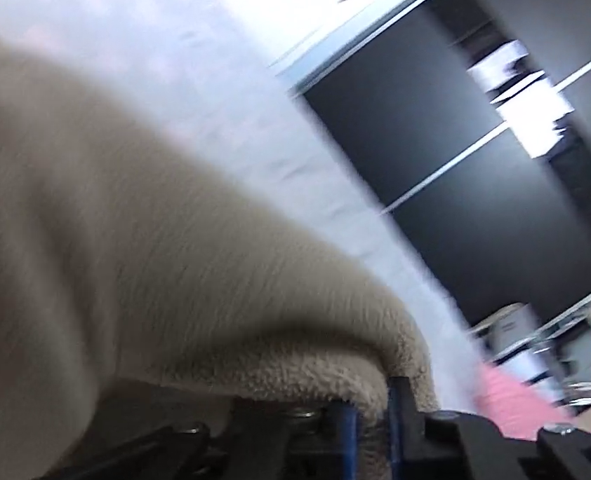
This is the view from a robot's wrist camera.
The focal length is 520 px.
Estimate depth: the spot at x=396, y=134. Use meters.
2.48
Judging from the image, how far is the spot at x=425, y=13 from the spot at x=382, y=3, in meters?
0.22
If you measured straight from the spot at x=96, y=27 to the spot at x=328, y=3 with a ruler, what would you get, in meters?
1.90
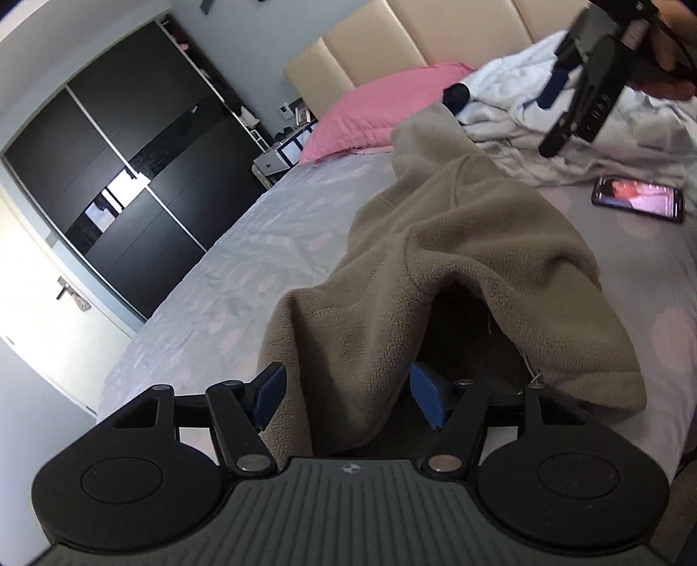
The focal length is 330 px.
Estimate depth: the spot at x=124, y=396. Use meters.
0.92
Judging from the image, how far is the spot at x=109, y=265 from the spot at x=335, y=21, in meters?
2.22
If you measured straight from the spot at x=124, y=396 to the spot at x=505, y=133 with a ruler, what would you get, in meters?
1.34
